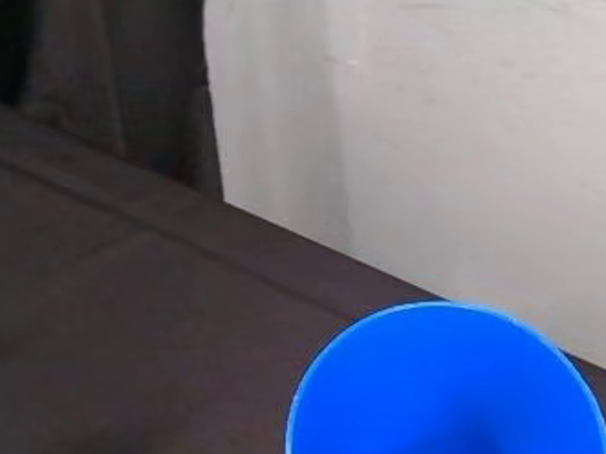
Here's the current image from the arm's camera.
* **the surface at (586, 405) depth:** 14.1 cm
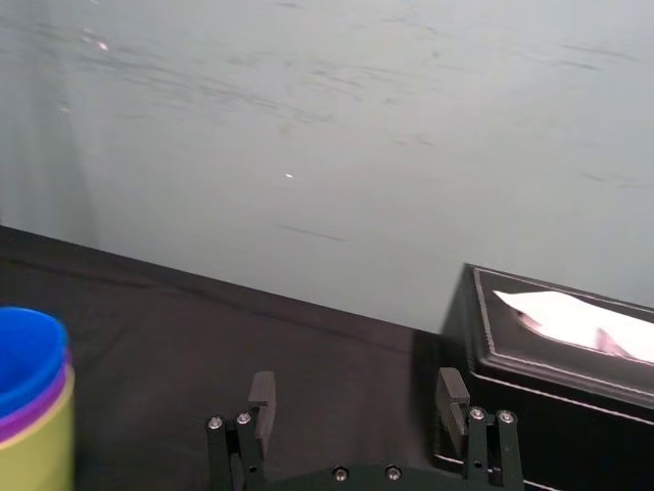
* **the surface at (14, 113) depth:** 69.6 cm
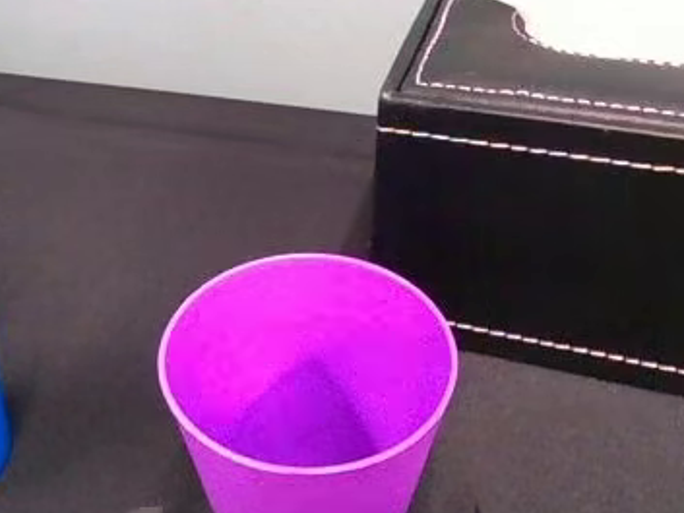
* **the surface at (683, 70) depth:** 23.3 cm
